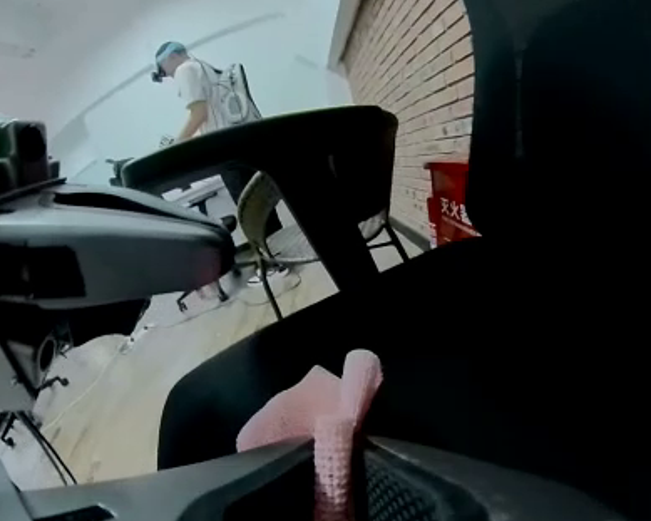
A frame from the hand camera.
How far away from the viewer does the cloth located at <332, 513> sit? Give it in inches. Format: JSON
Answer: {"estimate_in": 2.9}
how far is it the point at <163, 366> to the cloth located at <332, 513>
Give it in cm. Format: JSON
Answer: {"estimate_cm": 150.9}
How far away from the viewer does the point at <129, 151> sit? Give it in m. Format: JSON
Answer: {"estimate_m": 2.323}
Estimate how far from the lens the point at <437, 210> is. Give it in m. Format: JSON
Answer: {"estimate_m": 0.733}
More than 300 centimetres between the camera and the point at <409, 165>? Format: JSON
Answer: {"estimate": false}
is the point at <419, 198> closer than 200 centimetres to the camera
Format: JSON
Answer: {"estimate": true}
